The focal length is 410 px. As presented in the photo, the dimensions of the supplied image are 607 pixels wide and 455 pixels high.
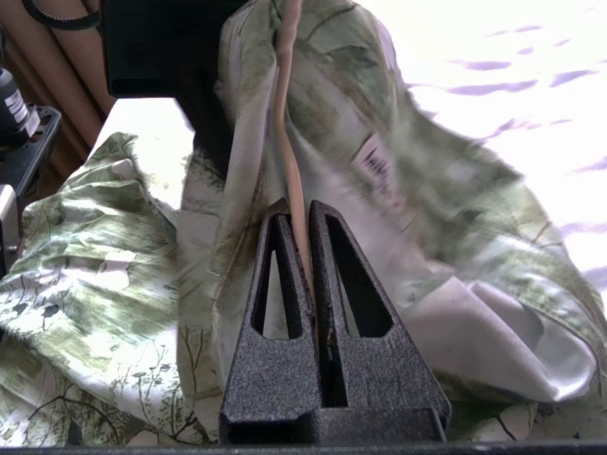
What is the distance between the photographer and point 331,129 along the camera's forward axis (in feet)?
0.469

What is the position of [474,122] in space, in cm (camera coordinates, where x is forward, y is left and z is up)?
(38.0, -15.2, 9.4)

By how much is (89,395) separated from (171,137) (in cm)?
29.8

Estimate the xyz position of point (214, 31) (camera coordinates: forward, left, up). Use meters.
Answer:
(0.164, 0.037, 0.080)

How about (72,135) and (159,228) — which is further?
(72,135)

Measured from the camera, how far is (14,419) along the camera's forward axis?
0.272 m

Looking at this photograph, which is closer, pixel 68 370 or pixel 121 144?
pixel 68 370

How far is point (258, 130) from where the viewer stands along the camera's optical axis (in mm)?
128

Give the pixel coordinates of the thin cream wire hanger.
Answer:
[280,125]

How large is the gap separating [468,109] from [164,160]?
0.297 meters

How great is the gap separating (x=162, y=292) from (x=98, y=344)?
0.059 m

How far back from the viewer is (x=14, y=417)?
0.274m

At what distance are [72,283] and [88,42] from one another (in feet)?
3.860

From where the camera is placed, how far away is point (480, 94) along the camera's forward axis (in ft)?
1.360

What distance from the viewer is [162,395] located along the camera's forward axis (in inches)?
9.35

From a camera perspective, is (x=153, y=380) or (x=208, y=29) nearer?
(x=208, y=29)

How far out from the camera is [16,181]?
511mm

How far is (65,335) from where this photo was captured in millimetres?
295
